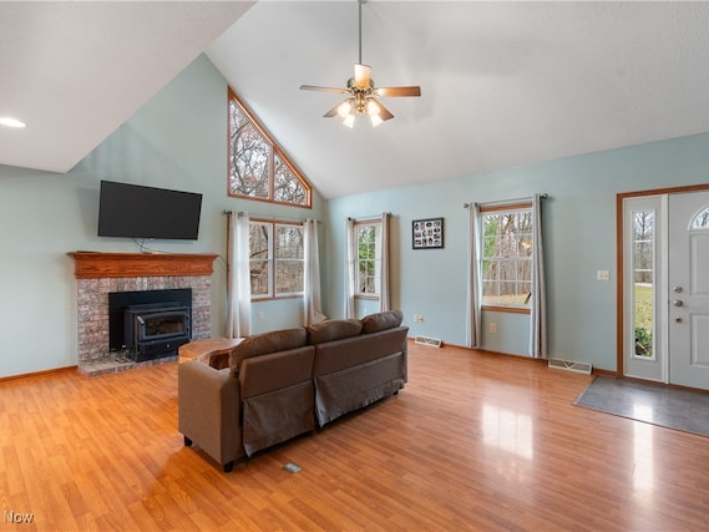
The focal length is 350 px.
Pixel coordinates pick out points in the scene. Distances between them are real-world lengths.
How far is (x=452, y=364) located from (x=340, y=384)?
2306 mm

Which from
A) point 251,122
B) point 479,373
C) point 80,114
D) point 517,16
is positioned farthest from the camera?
point 251,122

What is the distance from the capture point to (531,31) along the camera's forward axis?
332cm

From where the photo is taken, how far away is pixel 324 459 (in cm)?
248

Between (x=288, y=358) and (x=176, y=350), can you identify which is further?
(x=176, y=350)

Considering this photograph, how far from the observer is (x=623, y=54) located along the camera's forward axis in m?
3.23

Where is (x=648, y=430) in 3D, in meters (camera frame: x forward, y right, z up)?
(2.84, 2.41, -1.35)

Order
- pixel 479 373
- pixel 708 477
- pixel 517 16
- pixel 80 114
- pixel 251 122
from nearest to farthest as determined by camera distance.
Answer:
pixel 708 477 < pixel 80 114 < pixel 517 16 < pixel 479 373 < pixel 251 122

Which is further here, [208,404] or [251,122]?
[251,122]

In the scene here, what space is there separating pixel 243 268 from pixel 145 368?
2106 millimetres

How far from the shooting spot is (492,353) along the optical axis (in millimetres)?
5202

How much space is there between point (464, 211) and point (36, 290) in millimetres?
5720

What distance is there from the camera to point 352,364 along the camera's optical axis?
3.09m

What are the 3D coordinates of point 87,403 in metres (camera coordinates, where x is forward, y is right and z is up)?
(3.51, -2.59, -1.33)

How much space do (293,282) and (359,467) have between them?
16.3 feet

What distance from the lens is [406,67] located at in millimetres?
4197

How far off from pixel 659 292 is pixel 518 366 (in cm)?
178

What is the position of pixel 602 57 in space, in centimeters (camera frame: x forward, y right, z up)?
(332, 236, 198)

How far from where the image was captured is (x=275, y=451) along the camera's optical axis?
2588 mm

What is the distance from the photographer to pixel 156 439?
279 centimetres

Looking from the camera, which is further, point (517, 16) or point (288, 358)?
point (517, 16)

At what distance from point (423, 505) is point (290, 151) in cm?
607

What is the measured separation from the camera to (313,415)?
2784mm
